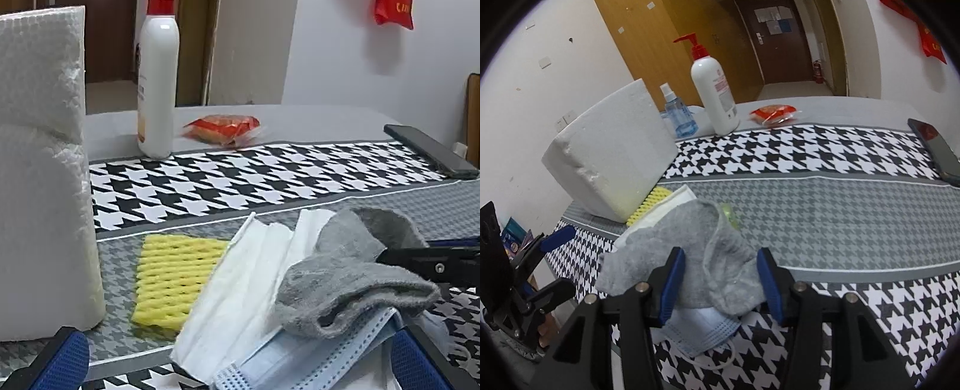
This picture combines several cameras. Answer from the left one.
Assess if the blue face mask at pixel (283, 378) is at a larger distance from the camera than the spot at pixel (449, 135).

Nope

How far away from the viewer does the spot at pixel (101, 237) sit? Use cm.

Around 25.4 centimetres

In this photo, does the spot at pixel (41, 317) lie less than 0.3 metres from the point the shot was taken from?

Yep

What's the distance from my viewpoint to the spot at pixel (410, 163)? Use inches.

Around 18.1 inches

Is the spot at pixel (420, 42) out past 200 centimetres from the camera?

Nope

